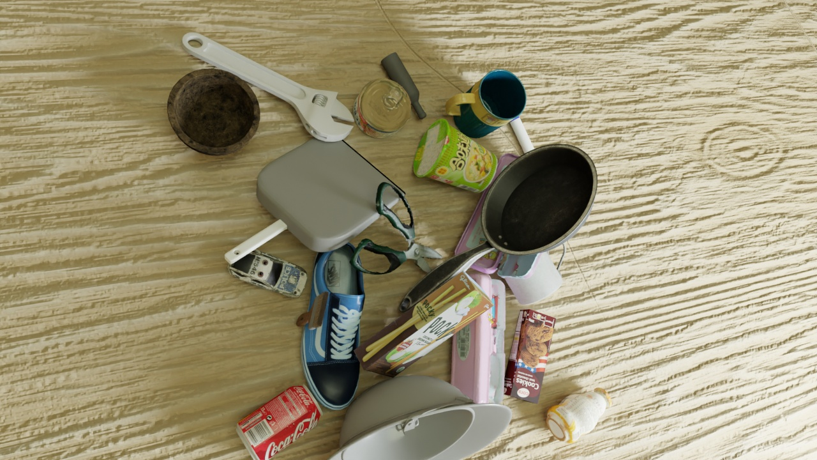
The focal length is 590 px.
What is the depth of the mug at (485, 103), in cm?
94.8
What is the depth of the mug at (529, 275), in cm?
94.6
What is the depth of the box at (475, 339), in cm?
91.1
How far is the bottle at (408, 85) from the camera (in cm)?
95.1
